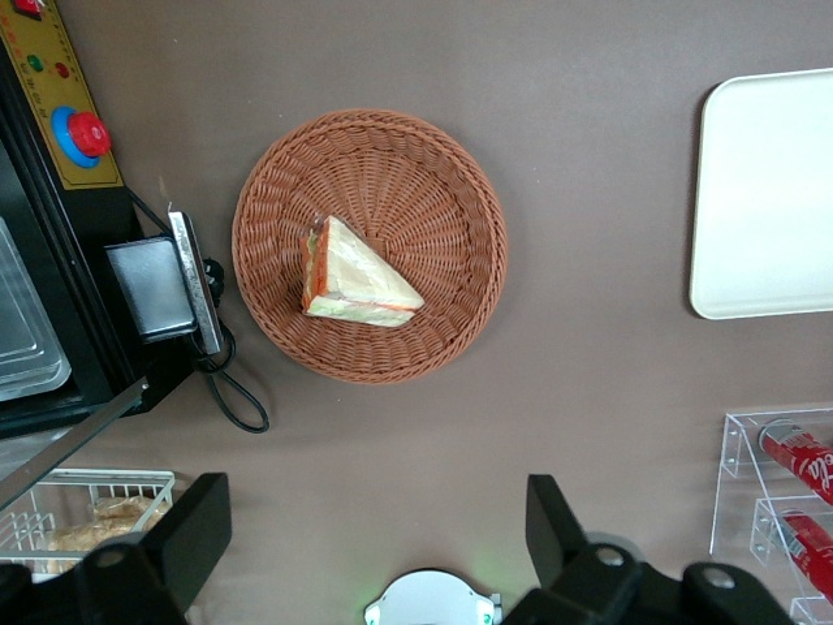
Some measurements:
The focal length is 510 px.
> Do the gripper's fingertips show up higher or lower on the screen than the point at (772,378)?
lower
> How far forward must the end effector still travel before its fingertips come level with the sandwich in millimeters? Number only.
333
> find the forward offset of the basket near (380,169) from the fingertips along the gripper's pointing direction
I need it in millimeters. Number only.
410
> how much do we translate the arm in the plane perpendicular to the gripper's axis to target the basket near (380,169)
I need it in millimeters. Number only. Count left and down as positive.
(28, -148)
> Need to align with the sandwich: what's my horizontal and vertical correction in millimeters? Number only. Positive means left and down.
(51, -30)
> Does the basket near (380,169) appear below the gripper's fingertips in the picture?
no
